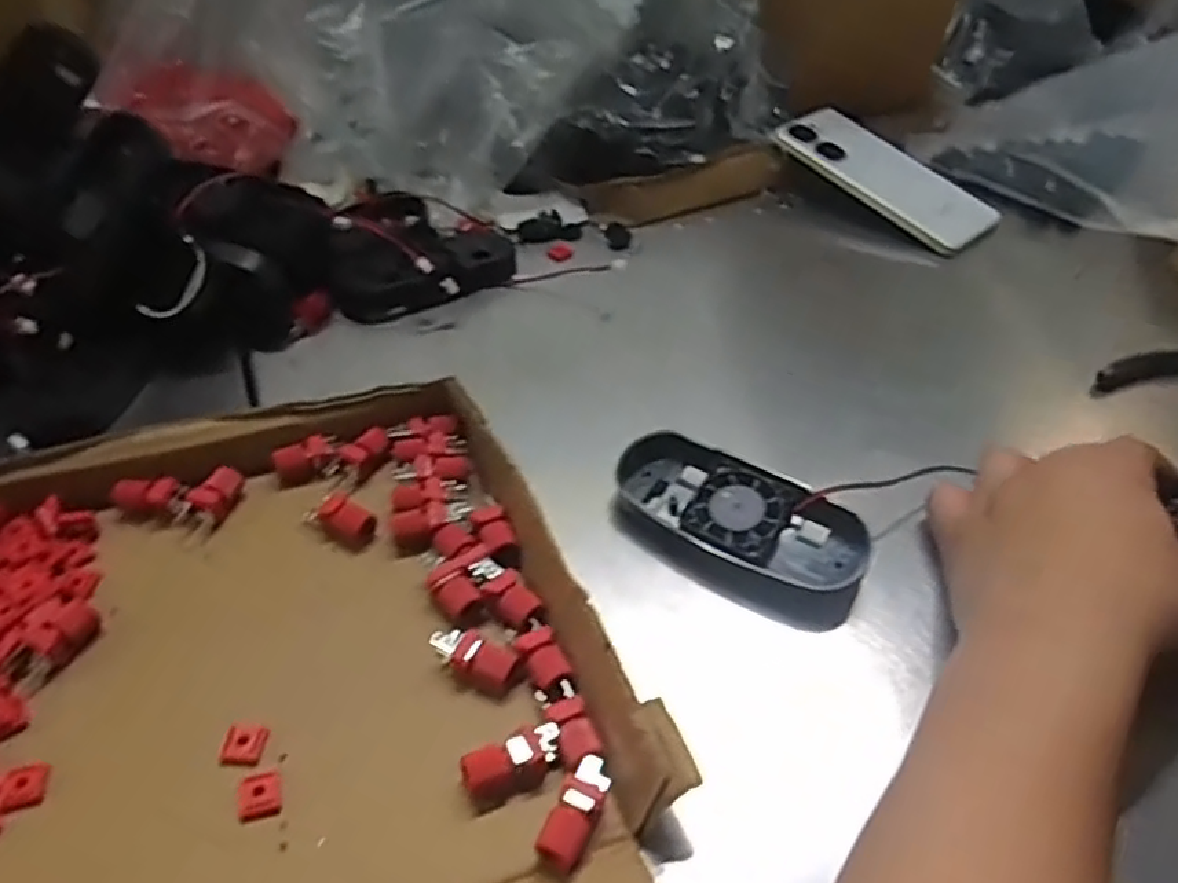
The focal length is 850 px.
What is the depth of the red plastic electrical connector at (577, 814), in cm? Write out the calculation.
Edges: (603, 758), (549, 867)
True span ~ 3.9 cm
Apparent span = sqrt((603 - 549)**2 + (867 - 758)**2) = 122 px
Depth = focal length * true span / apparent span = 850 * 3.9 / 122 = 27.2 cm
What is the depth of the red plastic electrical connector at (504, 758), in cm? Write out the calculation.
Edges: (462, 780), (559, 745)
True span ~ 3.5 cm
Apparent span = sqrt((559 - 462)**2 + (780 - 745)**2) = 103 px
Depth = focal length * true span / apparent span = 850 * 3.5 / 103 = 28.9 cm
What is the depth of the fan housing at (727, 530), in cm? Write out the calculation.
Edges: (615, 470), (862, 580)
True span ~ 12.1 cm
Apparent span = sqrt((862 - 615)**2 + (580 - 470)**2) = 270 px
Depth = focal length * true span / apparent span = 850 * 12.1 / 270 = 38.1 cm
